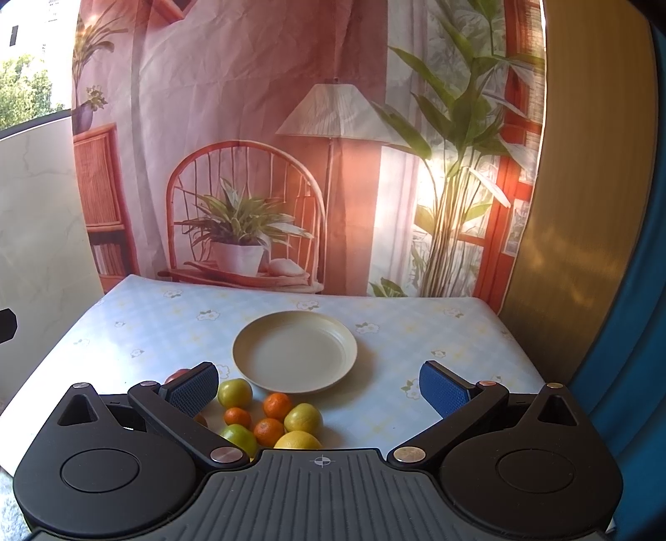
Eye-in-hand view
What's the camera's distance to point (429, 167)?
It's 622 millimeters away.
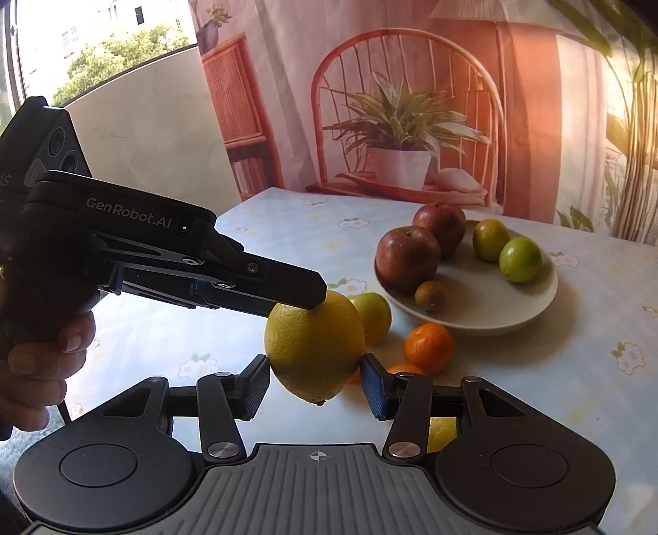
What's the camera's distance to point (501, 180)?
It's 479 millimeters away.
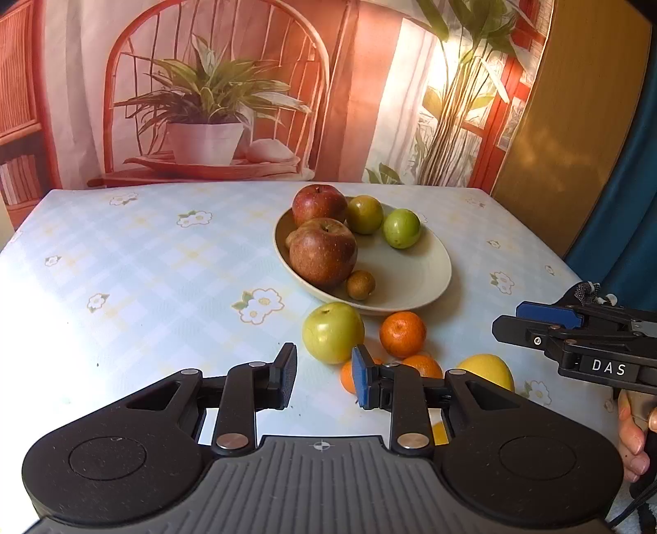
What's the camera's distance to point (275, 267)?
It's 314 millimeters away.
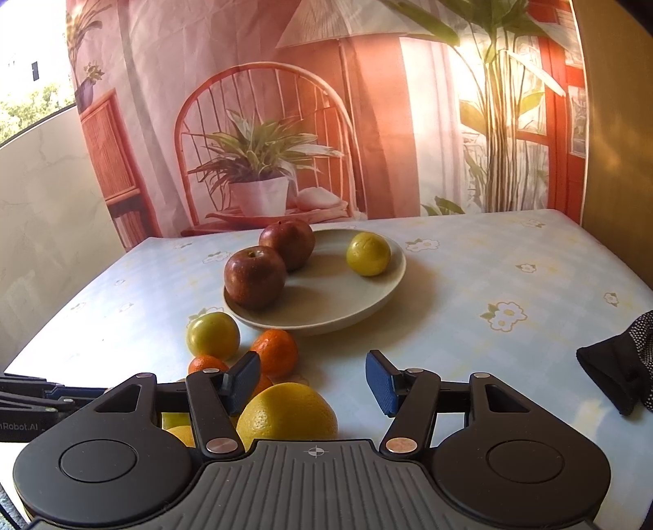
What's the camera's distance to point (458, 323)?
It's 250 millimeters away.
